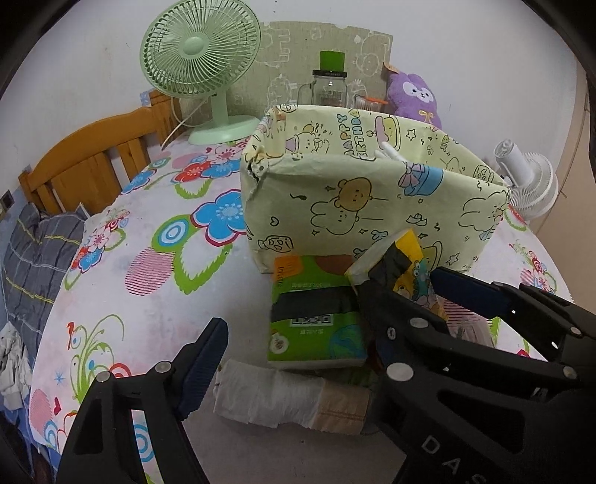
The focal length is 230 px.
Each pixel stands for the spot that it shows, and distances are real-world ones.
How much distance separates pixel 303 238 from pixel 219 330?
7.8cm

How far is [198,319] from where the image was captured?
0.153 metres

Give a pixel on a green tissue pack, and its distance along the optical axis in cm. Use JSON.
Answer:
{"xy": [317, 320], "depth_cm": 11.9}

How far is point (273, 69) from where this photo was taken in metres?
0.421

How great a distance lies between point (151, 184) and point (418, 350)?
0.385 m

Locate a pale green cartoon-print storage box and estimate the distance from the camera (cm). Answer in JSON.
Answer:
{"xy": [373, 209], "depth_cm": 12.9}

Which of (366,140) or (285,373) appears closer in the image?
(285,373)

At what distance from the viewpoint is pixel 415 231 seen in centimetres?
14.3

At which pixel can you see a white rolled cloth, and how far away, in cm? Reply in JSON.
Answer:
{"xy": [290, 398], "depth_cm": 10.6}

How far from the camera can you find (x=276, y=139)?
0.662 feet

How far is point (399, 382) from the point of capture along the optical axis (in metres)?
0.045

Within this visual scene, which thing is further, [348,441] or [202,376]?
[348,441]

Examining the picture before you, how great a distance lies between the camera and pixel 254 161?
0.347 ft

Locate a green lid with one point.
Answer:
[332, 61]

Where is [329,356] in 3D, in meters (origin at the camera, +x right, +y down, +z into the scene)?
(0.015, 0.048, 0.106)

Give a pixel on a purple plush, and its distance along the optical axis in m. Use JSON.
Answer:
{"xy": [414, 93], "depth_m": 0.390}

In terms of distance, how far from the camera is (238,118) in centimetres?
45.3

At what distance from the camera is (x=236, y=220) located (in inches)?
8.90

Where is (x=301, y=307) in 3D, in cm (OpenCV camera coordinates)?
(0.0, 2.6, 12.7)

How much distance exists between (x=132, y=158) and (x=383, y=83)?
0.756 m

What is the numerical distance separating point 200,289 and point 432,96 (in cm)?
65.1

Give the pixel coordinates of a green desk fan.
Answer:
[200,56]

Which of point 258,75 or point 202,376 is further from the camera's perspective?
point 258,75
